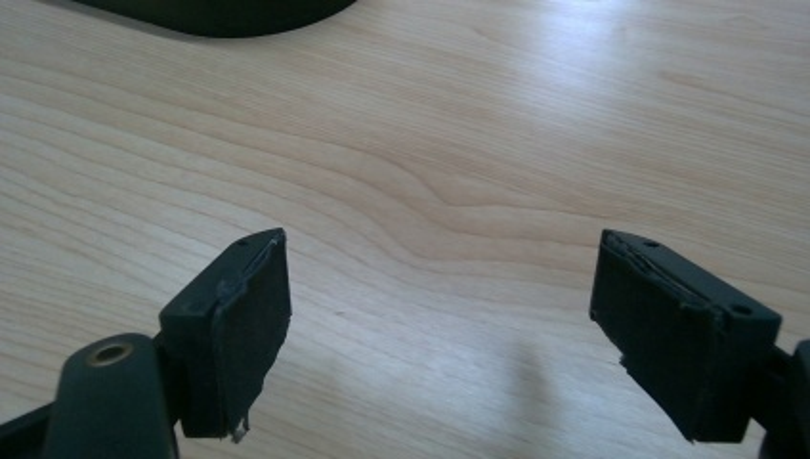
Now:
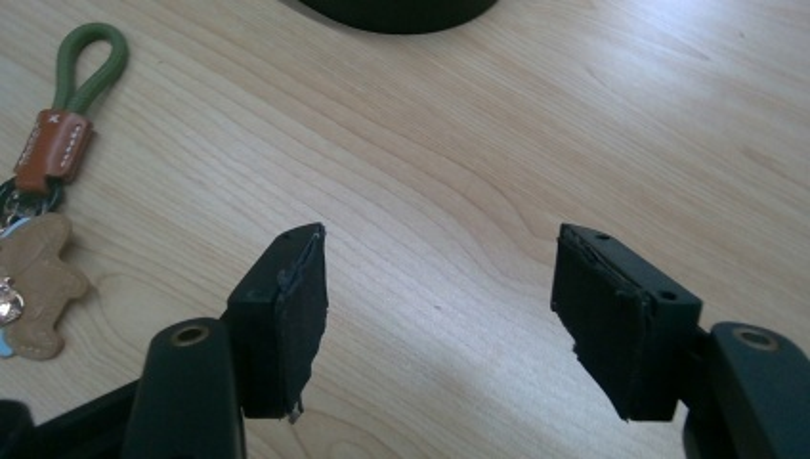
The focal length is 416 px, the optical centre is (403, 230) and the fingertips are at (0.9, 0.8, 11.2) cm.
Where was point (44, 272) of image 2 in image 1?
out of view
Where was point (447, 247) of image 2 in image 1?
[343, 239]
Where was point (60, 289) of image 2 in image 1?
out of view
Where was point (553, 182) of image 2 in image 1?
[459, 144]
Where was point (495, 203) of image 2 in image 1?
[396, 179]
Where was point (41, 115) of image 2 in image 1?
out of view
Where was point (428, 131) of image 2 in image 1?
[307, 120]
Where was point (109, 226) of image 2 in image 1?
out of view
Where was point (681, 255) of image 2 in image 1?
[624, 190]
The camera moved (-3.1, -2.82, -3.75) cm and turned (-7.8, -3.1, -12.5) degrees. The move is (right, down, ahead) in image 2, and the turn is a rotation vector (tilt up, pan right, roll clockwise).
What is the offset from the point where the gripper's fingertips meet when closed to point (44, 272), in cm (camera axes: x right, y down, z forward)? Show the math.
Match in image 1: out of view, so can't triangulate
Depth ≈ 16.4 cm
Right of the camera ≈ -14.3 cm
Down from the camera ≈ 1.7 cm
Offset = (right, down, depth) - fingertips = (-14.3, 1.7, 16.4) - (0.9, 0.8, 11.2) = (-15.2, 0.9, 5.2) cm
Is that point where the fingertips would close? no
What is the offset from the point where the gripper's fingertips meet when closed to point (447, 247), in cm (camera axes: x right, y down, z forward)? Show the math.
Match in image 1: (343, 239)
Lens distortion: small
Without the rotation = (343, 239) rotated by (7.8, 3.1, 12.5) degrees = (371, 172)
Parallax in x = 371 - 447 = -76 px
Pixels from centre = 371 - 403 = -32 px
Depth = (focal length × move right - pixels from centre × move ahead) / parallax = (416 × (-3.1) - (-32) × (-3.75)) / (-76) = (-1289.6 - 120) / (-76) = -1409.6 / (-76) = 18.5 cm
Right of the camera = (x - centre x) × depth / focal length = (447 - 403) × 18.5 / 416 = 2.0 cm
Down from the camera = (y - centre y) × depth / focal length = (247 - 230) × 18.5 / 416 = 0.8 cm
Offset = (right, down, depth) - fingertips = (2.0, 0.8, 18.5) - (0.9, 0.8, 11.2) = (1.1, 0.0, 7.3) cm
Is that point where the fingertips would close? no
